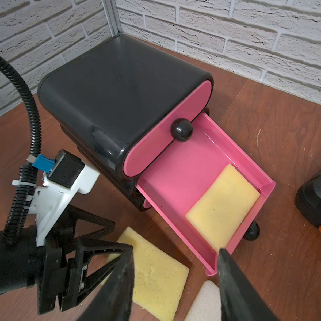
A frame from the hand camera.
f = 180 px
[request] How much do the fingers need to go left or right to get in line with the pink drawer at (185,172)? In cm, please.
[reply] right: 1.1 cm
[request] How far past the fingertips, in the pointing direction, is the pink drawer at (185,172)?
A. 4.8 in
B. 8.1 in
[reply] B. 8.1 in
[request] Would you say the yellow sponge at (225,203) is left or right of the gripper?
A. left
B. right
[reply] B. right
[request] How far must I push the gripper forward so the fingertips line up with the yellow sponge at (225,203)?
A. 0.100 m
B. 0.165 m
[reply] B. 0.165 m
